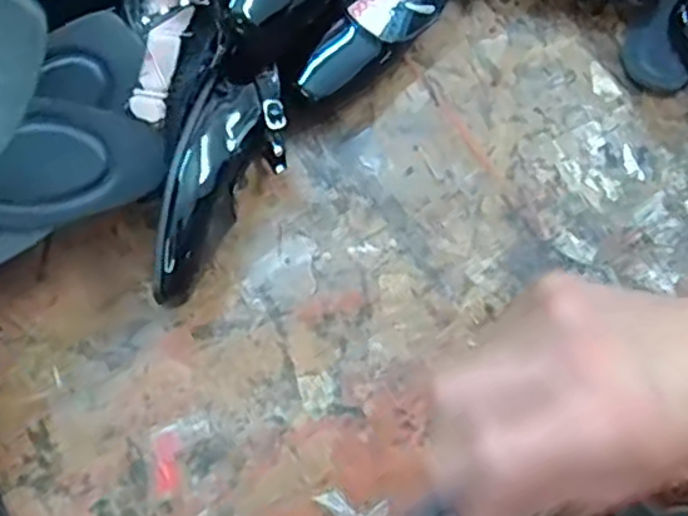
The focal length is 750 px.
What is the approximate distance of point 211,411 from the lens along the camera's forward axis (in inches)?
19.79

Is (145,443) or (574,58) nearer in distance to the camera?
(145,443)

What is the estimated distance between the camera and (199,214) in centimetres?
48.7

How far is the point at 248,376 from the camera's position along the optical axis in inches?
20.06

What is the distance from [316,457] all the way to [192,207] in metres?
0.178

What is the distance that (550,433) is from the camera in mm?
262

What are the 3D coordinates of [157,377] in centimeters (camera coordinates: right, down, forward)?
(-12.1, 7.5, 50.6)

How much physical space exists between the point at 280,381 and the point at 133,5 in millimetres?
274

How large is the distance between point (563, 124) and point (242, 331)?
27.7 centimetres

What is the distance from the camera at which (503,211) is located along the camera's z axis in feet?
1.738

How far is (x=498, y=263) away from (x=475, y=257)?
0.016 meters

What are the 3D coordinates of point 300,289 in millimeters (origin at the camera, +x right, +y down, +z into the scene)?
(-29, 20, 522)

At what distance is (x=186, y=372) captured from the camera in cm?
50.7

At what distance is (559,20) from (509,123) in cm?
10.2

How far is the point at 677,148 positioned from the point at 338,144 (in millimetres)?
254

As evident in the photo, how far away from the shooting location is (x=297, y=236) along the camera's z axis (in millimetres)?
533

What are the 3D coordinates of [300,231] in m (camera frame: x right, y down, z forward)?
(-0.031, -0.021, 0.534)

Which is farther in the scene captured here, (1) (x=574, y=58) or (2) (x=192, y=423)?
(1) (x=574, y=58)

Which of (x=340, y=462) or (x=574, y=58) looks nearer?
(x=340, y=462)

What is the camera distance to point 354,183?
541mm

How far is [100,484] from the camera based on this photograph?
0.492 meters
